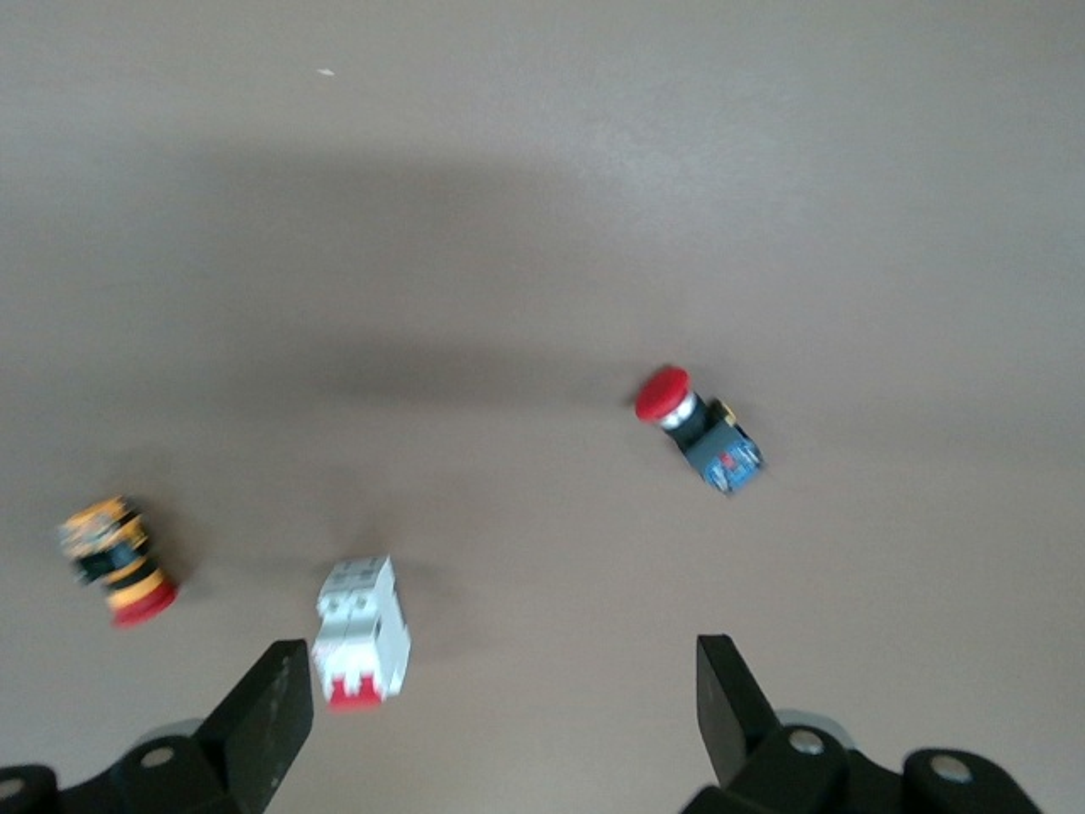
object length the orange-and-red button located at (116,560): 7.9 cm
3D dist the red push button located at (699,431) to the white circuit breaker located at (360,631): 23.1 cm
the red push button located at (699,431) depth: 37.8 cm
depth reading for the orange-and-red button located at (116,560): 39.9 cm
